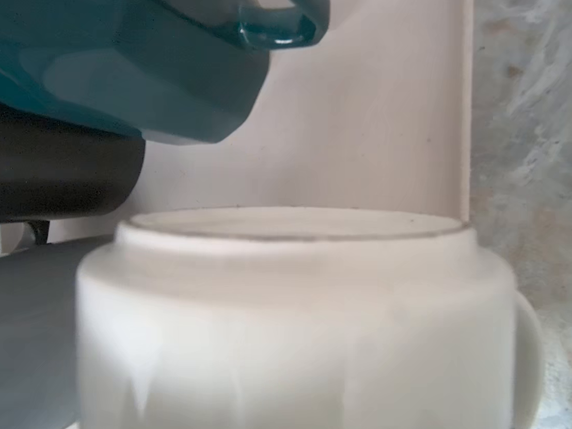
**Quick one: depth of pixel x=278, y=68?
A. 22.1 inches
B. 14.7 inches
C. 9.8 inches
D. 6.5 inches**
D.

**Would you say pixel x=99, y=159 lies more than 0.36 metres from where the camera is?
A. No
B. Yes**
A.

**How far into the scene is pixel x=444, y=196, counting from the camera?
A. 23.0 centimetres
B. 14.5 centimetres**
B.

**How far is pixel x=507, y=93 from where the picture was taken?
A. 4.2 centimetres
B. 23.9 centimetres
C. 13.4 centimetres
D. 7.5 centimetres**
C.

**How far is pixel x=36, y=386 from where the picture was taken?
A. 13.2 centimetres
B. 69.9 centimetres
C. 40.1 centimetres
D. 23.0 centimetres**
A.

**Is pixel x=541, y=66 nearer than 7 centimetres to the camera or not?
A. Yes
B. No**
B.

